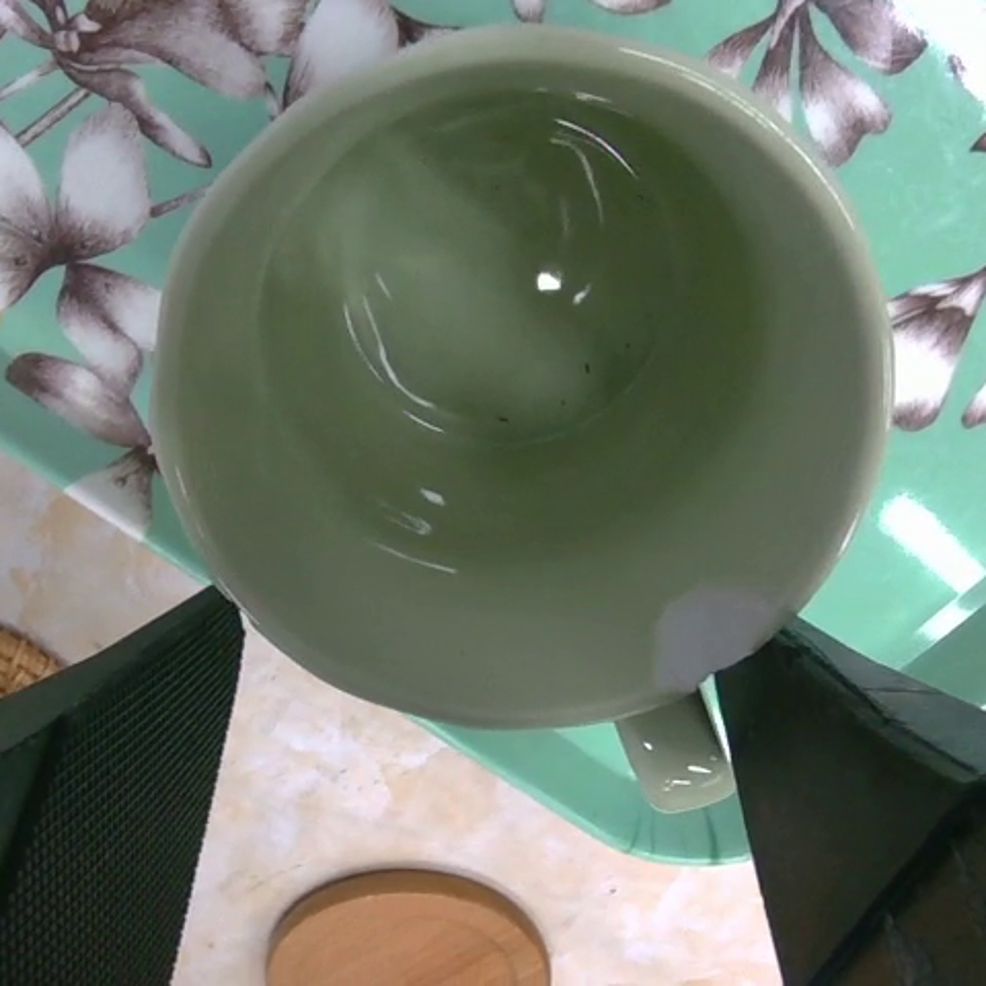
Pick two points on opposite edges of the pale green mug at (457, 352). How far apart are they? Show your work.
Real size ~ 8.2 cm
Opposite edges: (177, 247), (864, 505)
Size in pixels = sqrt((864 - 177)**2 + (505 - 247)**2) = 734 px
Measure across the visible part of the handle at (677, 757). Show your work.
Real size ~ 1.4 cm
Opposite edges: (635, 773), (720, 741)
Size in pixels = sqrt((720 - 635)**2 + (773 - 741)**2) = 91 px
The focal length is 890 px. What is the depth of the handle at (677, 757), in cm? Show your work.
Depth = focal length * real size / size in pixels = 890 * 1.4 / 91 = 13.7 cm
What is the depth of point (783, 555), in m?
0.112
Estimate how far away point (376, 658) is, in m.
0.118
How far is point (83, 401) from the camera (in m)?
0.196
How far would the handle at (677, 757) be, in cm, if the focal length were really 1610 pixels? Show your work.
Depth = focal length * real size / size in pixels = 1610 * 1.4 / 91 = 24.8 cm
